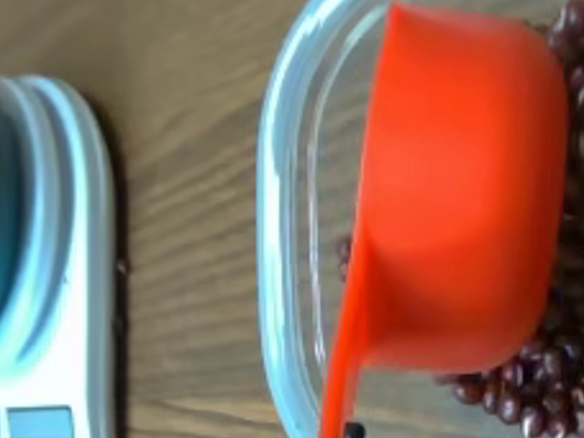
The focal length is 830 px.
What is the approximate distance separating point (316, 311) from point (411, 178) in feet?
0.217

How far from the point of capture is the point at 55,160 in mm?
364

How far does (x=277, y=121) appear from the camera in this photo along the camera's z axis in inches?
7.28

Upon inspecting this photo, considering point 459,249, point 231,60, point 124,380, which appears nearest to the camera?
point 459,249

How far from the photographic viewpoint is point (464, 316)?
0.403 feet

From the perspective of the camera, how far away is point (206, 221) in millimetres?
331

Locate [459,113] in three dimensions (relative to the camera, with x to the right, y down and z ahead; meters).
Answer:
(0.025, -0.015, 0.122)

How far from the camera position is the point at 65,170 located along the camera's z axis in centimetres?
36.5

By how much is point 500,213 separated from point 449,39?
0.030m

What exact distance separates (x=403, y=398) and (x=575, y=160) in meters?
0.078

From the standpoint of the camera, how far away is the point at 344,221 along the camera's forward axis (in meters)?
0.189

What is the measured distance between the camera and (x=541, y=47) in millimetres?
134

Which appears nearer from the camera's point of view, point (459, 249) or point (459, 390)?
point (459, 249)

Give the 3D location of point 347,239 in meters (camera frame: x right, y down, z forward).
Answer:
(0.013, 0.005, 0.188)

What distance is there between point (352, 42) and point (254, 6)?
155 millimetres

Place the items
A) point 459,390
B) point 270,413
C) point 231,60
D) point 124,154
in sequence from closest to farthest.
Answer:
point 459,390, point 270,413, point 231,60, point 124,154

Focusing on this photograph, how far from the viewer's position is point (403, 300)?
0.122 metres

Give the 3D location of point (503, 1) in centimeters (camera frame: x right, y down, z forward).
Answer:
(4.4, -4.5, 17.0)

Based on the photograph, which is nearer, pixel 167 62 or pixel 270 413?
pixel 270 413

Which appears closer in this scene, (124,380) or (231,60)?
(231,60)

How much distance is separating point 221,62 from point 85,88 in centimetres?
11.4

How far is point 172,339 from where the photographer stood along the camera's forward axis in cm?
33.9

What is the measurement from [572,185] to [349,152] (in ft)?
0.169
